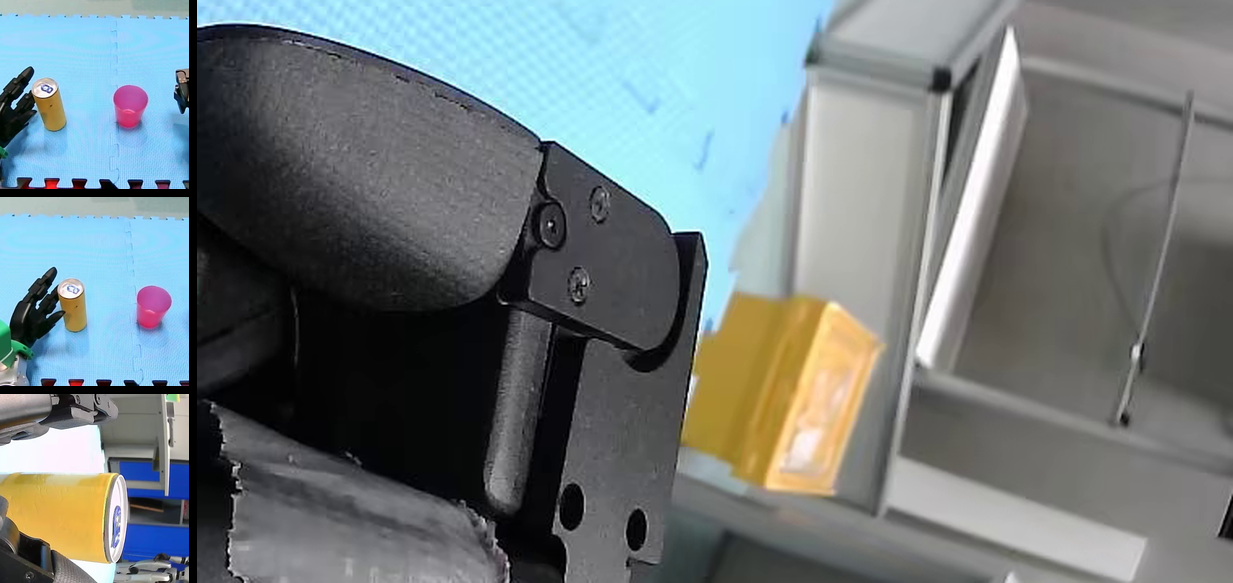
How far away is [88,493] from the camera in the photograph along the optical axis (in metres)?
0.128

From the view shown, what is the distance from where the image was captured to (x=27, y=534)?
132 mm

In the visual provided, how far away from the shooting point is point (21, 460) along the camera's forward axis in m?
0.292

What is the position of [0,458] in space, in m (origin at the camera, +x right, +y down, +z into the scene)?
(-0.092, -0.030, 0.250)

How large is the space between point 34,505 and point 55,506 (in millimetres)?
12

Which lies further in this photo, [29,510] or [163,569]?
[163,569]

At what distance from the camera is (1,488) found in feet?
0.465

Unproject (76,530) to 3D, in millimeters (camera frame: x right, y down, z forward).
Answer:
(-9, 20, 126)

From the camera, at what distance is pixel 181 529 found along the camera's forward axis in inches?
112.63

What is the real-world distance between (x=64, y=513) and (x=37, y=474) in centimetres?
3.2

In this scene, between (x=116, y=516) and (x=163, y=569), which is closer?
(x=116, y=516)

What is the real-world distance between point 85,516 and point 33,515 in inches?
1.07

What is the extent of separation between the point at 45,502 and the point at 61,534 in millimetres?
17

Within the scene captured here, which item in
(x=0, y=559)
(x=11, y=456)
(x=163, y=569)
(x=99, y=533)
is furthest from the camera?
(x=163, y=569)

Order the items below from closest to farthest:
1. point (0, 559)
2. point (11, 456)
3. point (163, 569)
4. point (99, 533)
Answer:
point (0, 559) → point (99, 533) → point (11, 456) → point (163, 569)

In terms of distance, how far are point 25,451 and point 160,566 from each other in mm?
1858

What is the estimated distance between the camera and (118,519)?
14.6 cm

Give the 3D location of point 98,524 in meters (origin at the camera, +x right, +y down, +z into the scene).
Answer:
(0.002, 0.016, 0.123)

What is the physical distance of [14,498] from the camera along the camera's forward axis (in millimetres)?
136

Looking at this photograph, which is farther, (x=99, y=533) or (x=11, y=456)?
(x=11, y=456)

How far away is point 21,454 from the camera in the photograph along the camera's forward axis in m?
0.292

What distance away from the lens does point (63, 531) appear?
12.7cm
